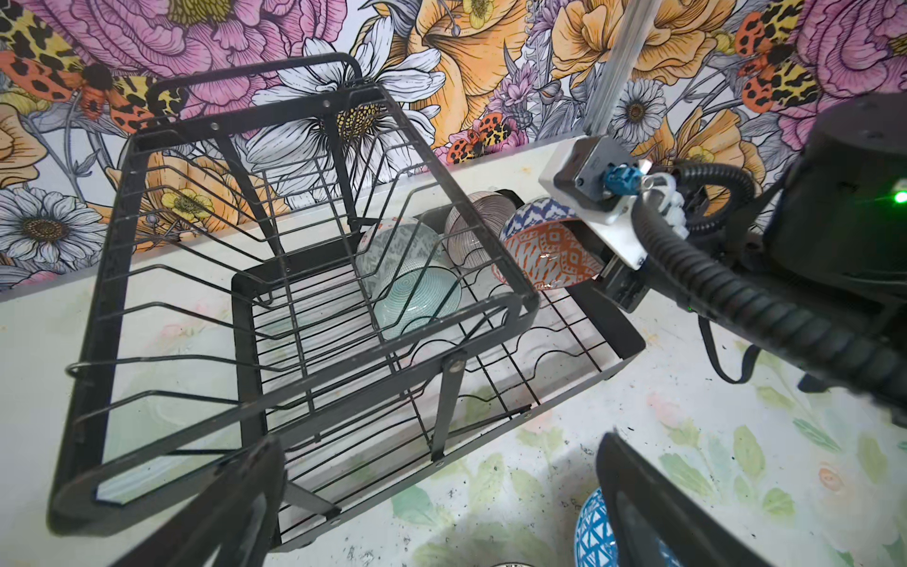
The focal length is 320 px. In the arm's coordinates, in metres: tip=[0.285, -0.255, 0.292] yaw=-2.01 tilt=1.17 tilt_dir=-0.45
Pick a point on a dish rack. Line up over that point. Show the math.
Dish rack: at (269, 351)
Going straight down, the gripper lands at: (430, 528)
Offset right in the picture ≈ -0.207 m
Offset up in the picture ≈ 0.169 m
Picture right, in the arm's axes = (cos(yaw), sin(yaw)) = (cos(-2.01), sin(-2.01)) = (-0.425, -0.905)
Picture up, in the arm's axes = (-sin(yaw), cos(yaw)) = (0.905, -0.425)
Move = offset right × picture right + offset up × picture up = -0.207 × (-0.425, -0.905) + 0.169 × (0.905, -0.425) = (0.241, 0.116) m
Goal = tip + move = (0.285, -0.255) + (0.241, 0.116) = (0.526, -0.139) m
Distance to move = √(0.241² + 0.116²) = 0.267 m
Already lined up (within 0.02 m)? 0.267 ≥ 0.02, so no
